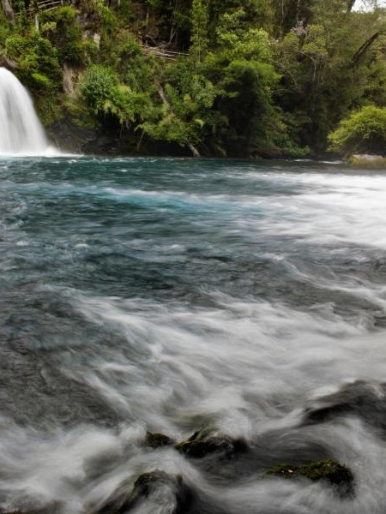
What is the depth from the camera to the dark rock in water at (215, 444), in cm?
226.6
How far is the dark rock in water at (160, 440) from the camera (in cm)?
232.2
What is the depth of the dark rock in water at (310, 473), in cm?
202.3
